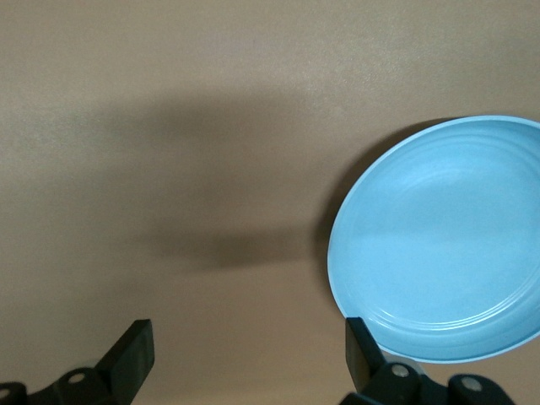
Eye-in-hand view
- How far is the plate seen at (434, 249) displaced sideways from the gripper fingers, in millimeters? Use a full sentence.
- Taken left-right from the claw, the plate seen at (434, 249) is located 139mm right.
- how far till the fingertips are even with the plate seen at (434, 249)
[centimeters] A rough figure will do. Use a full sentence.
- The remaining forward travel before the fingers are even with the plate seen at (434, 249) is 9cm.
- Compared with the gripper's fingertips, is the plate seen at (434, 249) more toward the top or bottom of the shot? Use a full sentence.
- The plate seen at (434, 249) is nearer the top of the shot than the gripper's fingertips.
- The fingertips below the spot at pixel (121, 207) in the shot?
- Yes.
